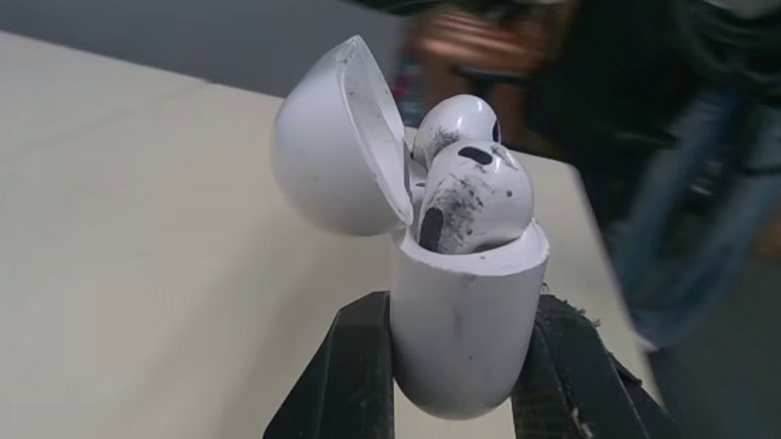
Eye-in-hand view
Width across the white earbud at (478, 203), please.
1.3 centimetres.
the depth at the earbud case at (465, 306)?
6.8 centimetres.
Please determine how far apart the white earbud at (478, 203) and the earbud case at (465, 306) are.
1.3 centimetres.
